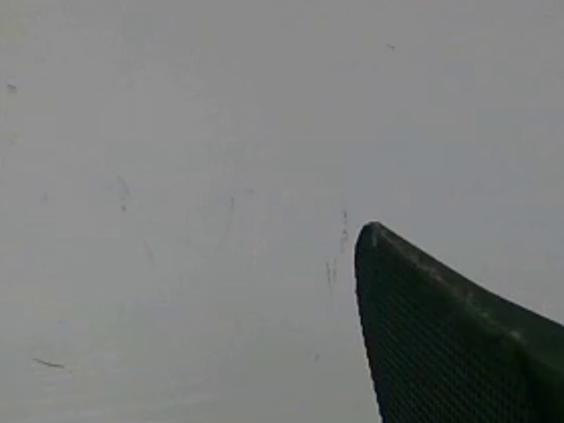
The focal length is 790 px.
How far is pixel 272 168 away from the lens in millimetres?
394

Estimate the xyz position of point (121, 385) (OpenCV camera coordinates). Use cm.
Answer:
(-6.5, 7.1, 32.3)

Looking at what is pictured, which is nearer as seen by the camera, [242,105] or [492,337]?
[492,337]

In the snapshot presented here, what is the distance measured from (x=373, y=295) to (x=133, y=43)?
33.6 centimetres

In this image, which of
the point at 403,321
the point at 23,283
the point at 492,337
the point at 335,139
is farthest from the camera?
the point at 335,139

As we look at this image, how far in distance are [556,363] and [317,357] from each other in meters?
0.25

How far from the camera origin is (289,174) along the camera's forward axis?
1.284 feet

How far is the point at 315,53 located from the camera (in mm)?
442

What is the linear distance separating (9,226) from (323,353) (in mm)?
156

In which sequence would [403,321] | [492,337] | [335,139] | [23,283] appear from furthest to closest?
[335,139], [23,283], [403,321], [492,337]

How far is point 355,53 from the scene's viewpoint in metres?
0.44

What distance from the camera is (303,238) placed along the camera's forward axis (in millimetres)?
371

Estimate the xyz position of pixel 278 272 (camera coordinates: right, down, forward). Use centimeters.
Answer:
(-0.2, 2.7, 35.9)

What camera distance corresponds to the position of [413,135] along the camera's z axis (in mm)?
410

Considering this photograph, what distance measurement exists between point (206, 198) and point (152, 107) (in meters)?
0.07

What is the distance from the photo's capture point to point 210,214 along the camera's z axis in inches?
14.78

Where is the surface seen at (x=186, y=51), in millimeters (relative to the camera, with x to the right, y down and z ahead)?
(-54, -90, 440)

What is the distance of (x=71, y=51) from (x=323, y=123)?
0.15 meters

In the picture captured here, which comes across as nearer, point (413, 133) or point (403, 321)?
point (403, 321)

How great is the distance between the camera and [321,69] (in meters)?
0.43

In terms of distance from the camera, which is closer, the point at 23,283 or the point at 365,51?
the point at 23,283

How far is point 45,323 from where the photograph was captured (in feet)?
1.10

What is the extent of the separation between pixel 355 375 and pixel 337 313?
28 millimetres
